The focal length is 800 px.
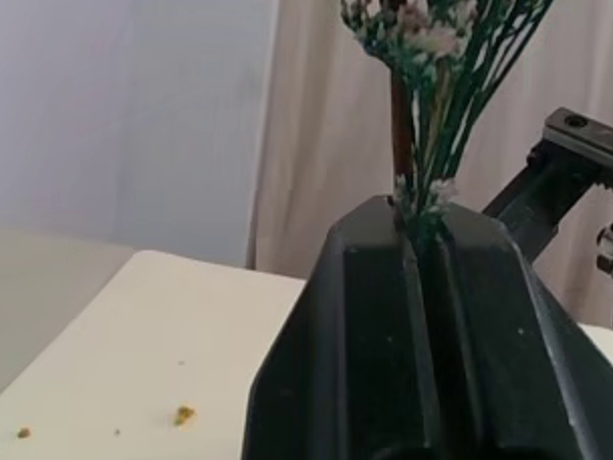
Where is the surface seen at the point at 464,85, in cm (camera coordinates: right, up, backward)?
(1.7, 1.5, -8.4)

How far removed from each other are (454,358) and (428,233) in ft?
0.06

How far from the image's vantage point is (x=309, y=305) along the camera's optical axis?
7.5 centimetres

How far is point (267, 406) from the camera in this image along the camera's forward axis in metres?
0.07

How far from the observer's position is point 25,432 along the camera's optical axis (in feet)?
1.45

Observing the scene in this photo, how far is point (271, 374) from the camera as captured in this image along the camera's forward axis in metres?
0.07

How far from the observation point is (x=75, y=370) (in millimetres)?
505

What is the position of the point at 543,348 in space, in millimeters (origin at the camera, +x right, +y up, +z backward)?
(20, -10, -69)

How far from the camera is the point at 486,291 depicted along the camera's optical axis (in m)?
0.07

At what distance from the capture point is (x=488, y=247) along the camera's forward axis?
8.0cm

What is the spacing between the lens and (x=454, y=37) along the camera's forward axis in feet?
0.27

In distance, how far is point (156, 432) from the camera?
458 millimetres

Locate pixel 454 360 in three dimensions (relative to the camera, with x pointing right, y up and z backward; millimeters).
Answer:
(13, -11, -70)
